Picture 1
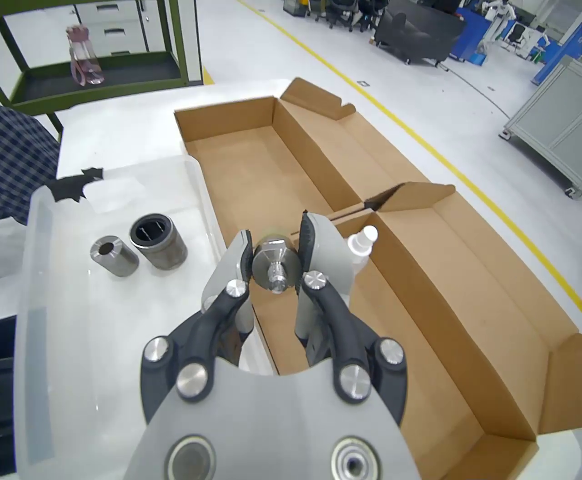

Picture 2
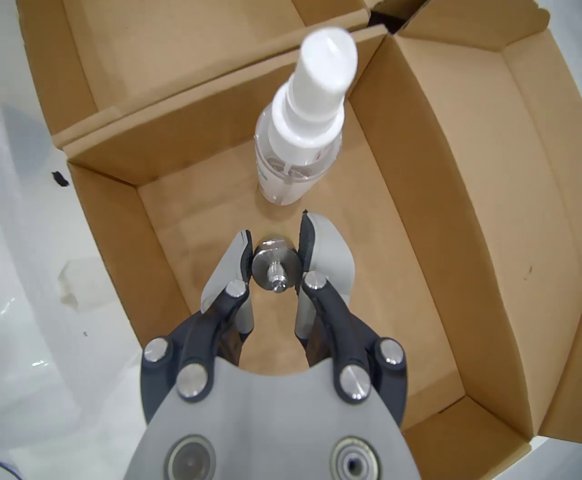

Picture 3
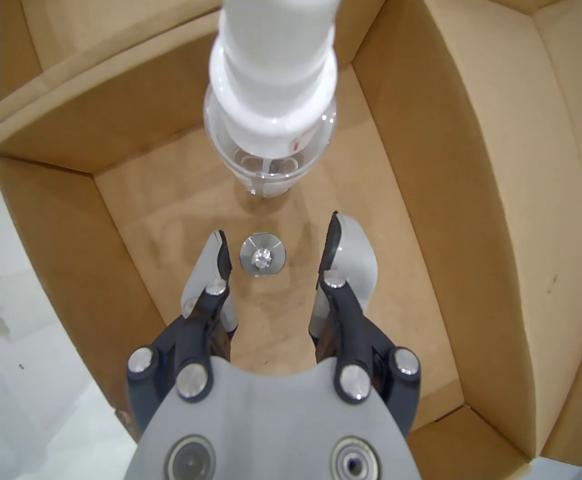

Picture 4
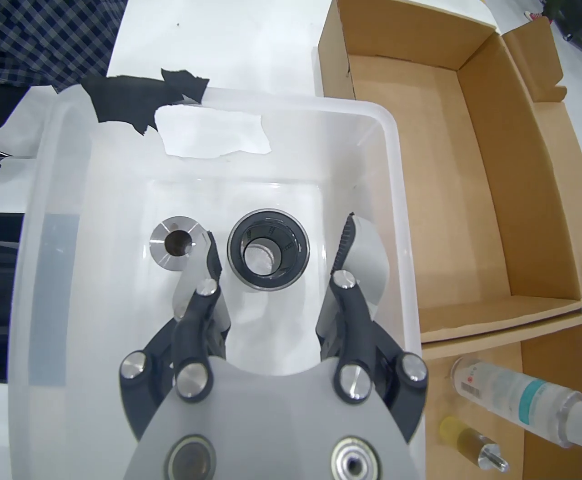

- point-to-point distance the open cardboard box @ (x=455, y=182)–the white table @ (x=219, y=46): 32.0 cm
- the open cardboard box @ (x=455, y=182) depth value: 24.6 cm
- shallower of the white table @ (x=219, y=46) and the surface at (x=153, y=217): The surface at (x=153, y=217)
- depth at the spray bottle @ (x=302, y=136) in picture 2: 7.3 cm
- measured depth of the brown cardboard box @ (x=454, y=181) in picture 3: 12.0 cm
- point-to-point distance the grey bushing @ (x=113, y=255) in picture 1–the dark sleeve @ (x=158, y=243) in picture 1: 6.4 cm
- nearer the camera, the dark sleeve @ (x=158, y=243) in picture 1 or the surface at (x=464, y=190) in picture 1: The dark sleeve @ (x=158, y=243) in picture 1
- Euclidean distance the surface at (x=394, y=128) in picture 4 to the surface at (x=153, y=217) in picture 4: 20.7 cm
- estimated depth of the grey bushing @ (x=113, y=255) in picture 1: 26.2 cm
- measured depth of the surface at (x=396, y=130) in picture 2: 16.2 cm
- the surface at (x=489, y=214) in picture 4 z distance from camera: 24.4 cm
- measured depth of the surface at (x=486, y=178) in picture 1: 167.2 cm
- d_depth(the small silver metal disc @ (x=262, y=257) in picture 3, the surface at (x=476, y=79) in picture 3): 5.9 cm
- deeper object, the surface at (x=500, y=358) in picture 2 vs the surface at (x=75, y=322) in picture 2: The surface at (x=75, y=322) in picture 2
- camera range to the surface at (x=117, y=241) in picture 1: 27.1 cm
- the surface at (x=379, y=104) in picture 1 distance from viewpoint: 204.0 cm
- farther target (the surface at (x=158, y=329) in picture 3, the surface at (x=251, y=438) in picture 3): The surface at (x=158, y=329) in picture 3
